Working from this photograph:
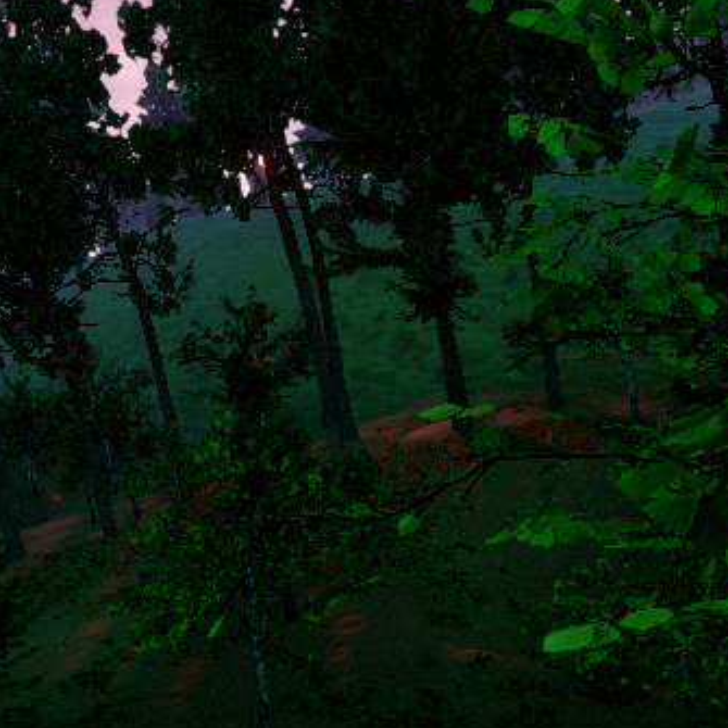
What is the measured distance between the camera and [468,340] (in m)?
53.0

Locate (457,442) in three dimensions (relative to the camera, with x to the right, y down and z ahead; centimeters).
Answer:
(421, 384, 3336)

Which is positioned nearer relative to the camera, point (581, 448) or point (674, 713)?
point (674, 713)

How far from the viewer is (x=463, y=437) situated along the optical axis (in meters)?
34.0

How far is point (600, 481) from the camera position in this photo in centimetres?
2530

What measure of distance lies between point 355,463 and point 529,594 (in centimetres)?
766

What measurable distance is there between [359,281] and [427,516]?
4485 centimetres

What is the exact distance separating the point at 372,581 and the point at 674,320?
333 inches

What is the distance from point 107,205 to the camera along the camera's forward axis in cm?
3759

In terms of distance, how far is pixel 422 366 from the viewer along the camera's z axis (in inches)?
2027

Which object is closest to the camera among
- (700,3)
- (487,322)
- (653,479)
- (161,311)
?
(653,479)

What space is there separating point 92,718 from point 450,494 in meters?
16.3

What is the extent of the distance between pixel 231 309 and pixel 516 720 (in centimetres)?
2603

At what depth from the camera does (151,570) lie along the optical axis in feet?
93.4

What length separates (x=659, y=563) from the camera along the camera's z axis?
2298 cm

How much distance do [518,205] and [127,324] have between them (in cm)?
4329

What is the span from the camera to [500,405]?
38903mm

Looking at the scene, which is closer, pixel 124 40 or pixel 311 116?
pixel 311 116

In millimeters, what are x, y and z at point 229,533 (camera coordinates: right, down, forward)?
(-3384, 4252, 16666)

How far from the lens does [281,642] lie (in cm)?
2095

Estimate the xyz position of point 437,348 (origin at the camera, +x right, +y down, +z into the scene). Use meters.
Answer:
(5.09, -0.85, 52.34)

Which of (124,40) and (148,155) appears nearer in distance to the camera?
(148,155)

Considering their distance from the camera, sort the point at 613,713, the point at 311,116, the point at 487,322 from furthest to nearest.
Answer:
1. the point at 487,322
2. the point at 311,116
3. the point at 613,713
